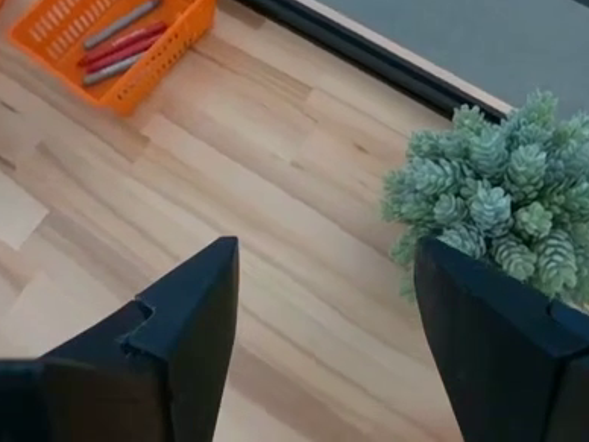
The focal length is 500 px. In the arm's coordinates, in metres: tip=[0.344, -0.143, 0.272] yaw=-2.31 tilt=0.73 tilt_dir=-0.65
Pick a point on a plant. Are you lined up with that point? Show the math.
Plant: pixel (510, 193)
Where the gripper would land if lowered vertically: (330, 329)
Error right in the image ≈ 0.099 m
Error up in the image ≈ 0.062 m
Image right, in the arm's axes = (cos(yaw), sin(yaw)) = (cos(-2.31), sin(-2.31)) = (-0.674, -0.739)
Image up, in the arm's axes = (-sin(yaw), cos(yaw)) = (0.739, -0.674)
Move = error right · image right + error up · image up = 0.099 · (-0.674, -0.739) + 0.062 · (0.739, -0.674) = (-0.021, -0.115) m
Target = tip + move = (0.344, -0.143) + (-0.021, -0.115) = (0.323, -0.258) m
Length of the move = √((-0.021)² + (-0.115)²) = 0.117 m
Lined up (within 0.02 m)? 0.117 ≥ 0.02, so no
